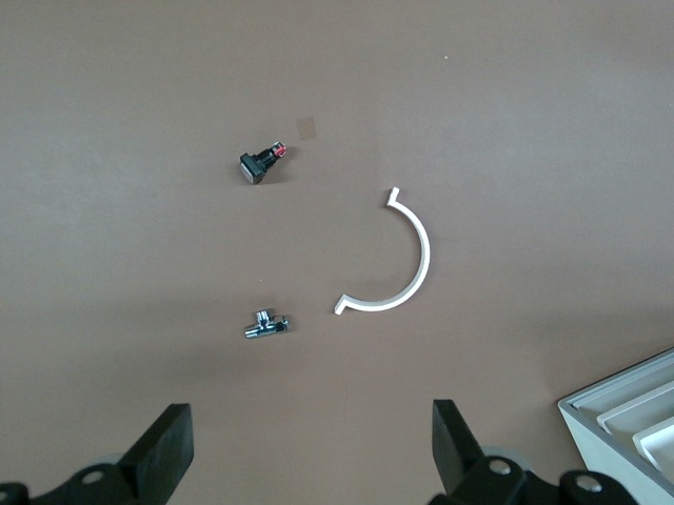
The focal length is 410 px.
[request] Estimate depth: the spot at pixel column 430, row 361. In centimeters, please.
[reply] 60.2
[request] Check whether the distance from the camera to the spot at pixel column 180, row 143 exceeds 25 centimetres. True or false?
[reply] True
[request] The spot at pixel column 594, row 305 from the spot at pixel column 477, row 66, distance, in centimeters?
[reply] 38.2
[request] How much distance separates the camera from the spot at pixel column 588, row 251, in centimeters?
[reply] 58.5
[request] What's the z-distance of the spot at pixel column 594, row 305 from the camera, in centimeters?
[reply] 59.4
